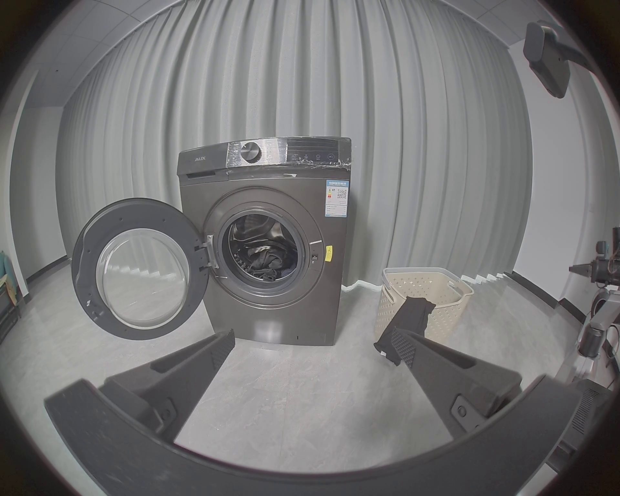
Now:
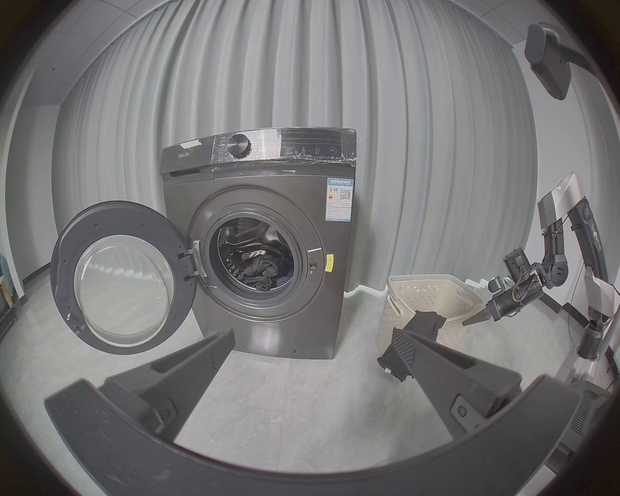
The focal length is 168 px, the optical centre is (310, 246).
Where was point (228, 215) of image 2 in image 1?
[240, 212]
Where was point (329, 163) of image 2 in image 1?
[328, 167]
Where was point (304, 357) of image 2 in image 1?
[307, 344]
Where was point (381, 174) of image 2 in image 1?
[378, 175]
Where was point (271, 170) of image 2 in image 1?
[278, 174]
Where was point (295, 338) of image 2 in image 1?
[298, 325]
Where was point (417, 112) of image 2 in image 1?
[411, 115]
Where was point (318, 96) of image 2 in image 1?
[318, 102]
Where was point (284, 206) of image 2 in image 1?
[289, 204]
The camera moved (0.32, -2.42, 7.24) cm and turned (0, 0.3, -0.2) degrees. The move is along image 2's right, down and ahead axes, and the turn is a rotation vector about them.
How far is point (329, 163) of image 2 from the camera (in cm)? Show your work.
In image 1: (328, 167)
Lens distortion: too large to triangulate
Estimated depth ≈ 38.6 cm
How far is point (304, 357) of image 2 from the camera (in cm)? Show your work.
In image 1: (307, 344)
Lens distortion: too large to triangulate
Estimated depth ≈ 64.0 cm
